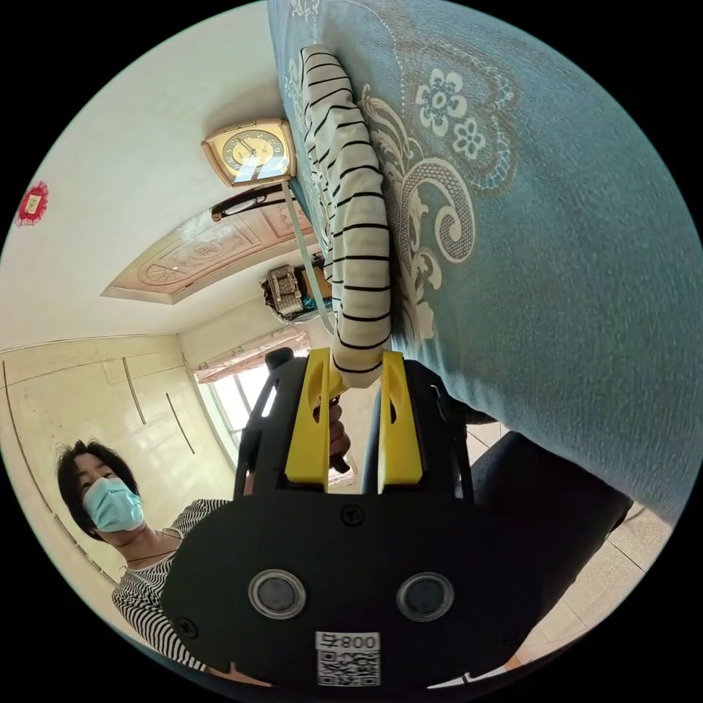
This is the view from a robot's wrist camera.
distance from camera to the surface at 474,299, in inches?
3.0in, roughly.
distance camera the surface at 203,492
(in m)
Around 2.222m.
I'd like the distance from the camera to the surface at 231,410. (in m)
About 3.291m.
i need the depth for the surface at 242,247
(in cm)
The surface at 242,247 sits about 152.3cm away.
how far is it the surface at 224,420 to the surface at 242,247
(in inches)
123.8in or so.
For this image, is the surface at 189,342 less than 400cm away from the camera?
Yes.
